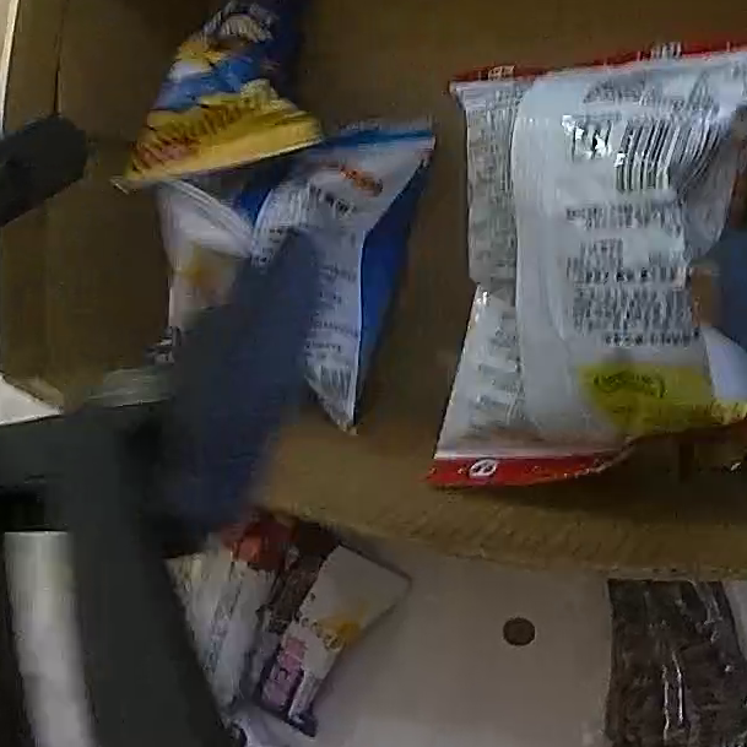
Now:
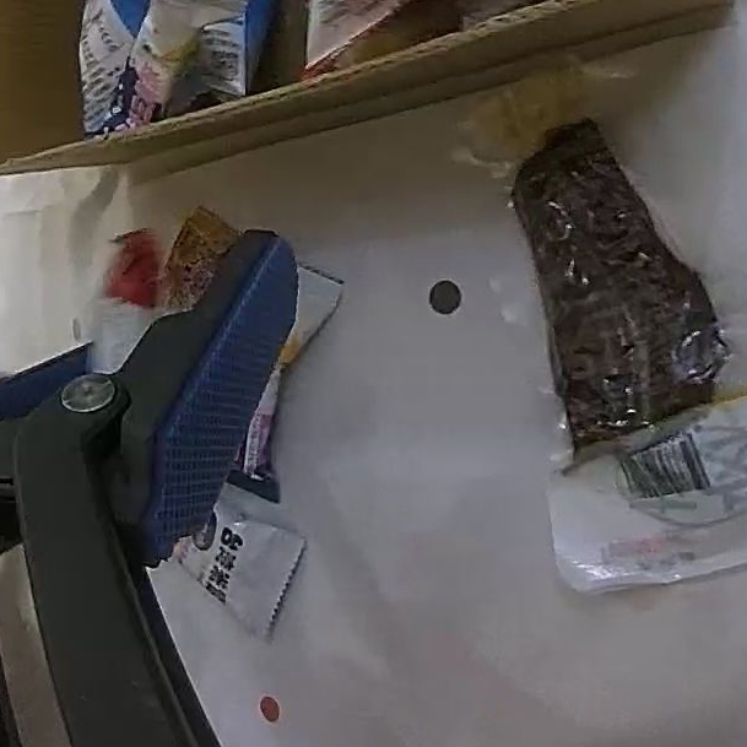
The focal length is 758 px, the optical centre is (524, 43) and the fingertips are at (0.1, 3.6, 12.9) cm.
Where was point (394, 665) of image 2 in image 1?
out of view
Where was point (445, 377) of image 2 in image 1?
[499, 695]
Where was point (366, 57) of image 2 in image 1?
[510, 481]
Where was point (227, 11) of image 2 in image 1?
[343, 319]
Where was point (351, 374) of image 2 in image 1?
[408, 666]
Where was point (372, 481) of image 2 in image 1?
out of view
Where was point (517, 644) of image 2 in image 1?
out of view
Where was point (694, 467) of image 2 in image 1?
out of view
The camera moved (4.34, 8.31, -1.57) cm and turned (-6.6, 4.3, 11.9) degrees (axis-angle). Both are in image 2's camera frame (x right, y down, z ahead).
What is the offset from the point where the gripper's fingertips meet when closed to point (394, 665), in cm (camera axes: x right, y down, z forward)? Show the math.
Match in image 1: out of view, so can't triangulate
Estimated depth: about 17.4 cm
Right of the camera: about -4.0 cm
Down from the camera: about 19.4 cm
From the fingertips = (right, down, depth) - fingertips = (-4.0, 19.4, 17.4) - (0.1, 3.6, 12.9) = (-4.1, 15.8, 4.5) cm
Between the fingers? no
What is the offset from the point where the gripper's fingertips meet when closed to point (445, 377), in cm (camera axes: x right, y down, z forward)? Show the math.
Match in image 1: (499, 695)
Lens distortion: too large to triangulate
Estimated depth: about 21.0 cm
Right of the camera: about -2.3 cm
Down from the camera: about 10.0 cm
From the fingertips = (right, down, depth) - fingertips = (-2.3, 10.0, 21.0) - (0.1, 3.6, 12.9) = (-2.4, 6.4, 8.1) cm
Between the fingers? no
